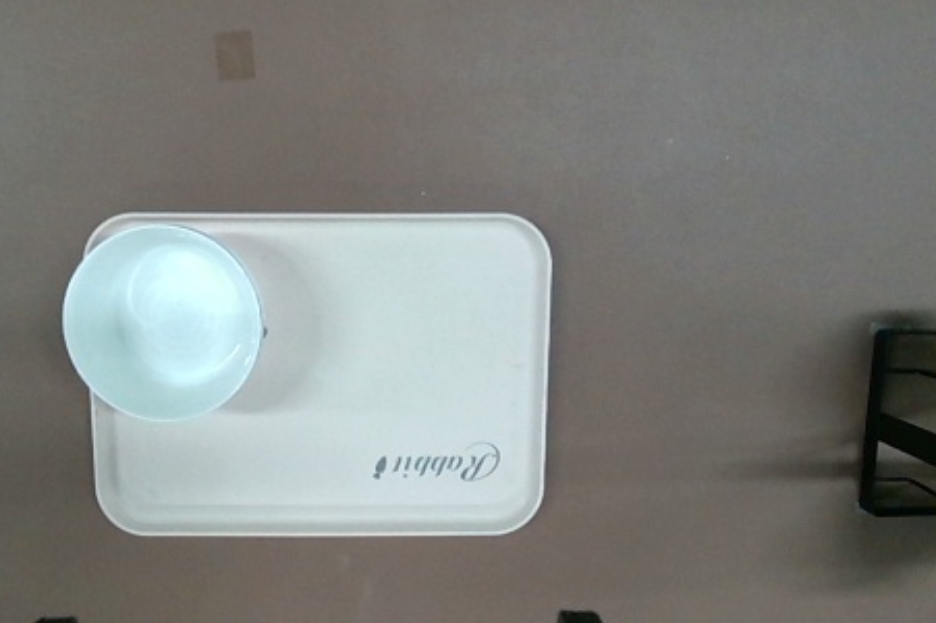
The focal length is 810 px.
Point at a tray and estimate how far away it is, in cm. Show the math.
Position in the image: (389, 414)
Edges: (319, 214), (319, 534)
Size in pixels = 534 - 214 = 320 px
Physical size ≈ 22.2 cm
Distance = focal length × physical size / size in pixels = 810 × 22.2 / 320 = 56.2 cm
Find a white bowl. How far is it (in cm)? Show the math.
Position in the image: (162, 306)
Edges: (63, 322), (262, 322)
Size in pixels = 262 - 63 = 199 px
Physical size ≈ 11.8 cm
Distance = focal length × physical size / size in pixels = 810 × 11.8 / 199 = 48.0 cm
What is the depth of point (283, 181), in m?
0.53
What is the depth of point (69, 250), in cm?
53.5
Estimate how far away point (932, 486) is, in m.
0.56
